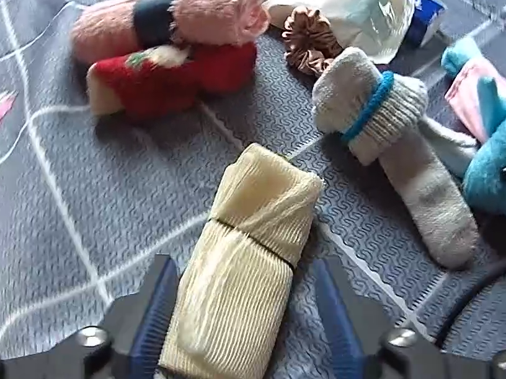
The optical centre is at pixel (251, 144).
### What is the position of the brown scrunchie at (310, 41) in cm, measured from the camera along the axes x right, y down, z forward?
4.3, -8.0, 24.2

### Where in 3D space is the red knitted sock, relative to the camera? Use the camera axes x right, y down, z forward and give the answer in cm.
-5.1, -4.3, 20.3

